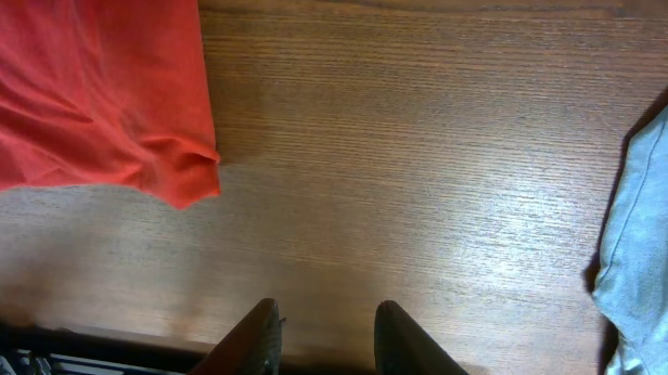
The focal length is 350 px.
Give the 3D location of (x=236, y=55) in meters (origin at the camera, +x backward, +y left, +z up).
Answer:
(-0.210, 0.058, 0.079)

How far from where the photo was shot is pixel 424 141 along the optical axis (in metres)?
0.220

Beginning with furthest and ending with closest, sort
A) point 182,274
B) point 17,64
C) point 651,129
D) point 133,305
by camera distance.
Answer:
point 133,305 > point 182,274 > point 17,64 > point 651,129

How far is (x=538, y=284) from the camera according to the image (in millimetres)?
260

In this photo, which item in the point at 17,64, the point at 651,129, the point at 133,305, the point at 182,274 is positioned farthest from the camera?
the point at 133,305

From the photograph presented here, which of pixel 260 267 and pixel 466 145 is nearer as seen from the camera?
pixel 466 145

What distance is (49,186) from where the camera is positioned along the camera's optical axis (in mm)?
278

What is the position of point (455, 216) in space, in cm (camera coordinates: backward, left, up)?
(-24.2, -8.3, -2.0)

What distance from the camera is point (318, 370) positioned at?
1.125 ft

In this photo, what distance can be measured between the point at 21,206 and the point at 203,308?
178 mm

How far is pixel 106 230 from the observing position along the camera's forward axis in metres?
0.292

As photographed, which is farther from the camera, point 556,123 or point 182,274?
point 182,274

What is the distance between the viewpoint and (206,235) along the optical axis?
280 mm

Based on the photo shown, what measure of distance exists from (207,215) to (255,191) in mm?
48

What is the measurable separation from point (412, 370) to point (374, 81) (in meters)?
0.172

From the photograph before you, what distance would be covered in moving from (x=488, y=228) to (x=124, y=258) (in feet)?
0.985

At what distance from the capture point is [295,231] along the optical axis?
26.6 cm

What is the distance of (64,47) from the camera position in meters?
0.214

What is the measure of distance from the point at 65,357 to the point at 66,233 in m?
0.160

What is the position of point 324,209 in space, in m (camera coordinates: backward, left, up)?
(-0.253, 0.007, -0.016)

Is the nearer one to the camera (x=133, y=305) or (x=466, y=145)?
(x=466, y=145)

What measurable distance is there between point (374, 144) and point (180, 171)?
13.1cm

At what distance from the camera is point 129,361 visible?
1.173 feet
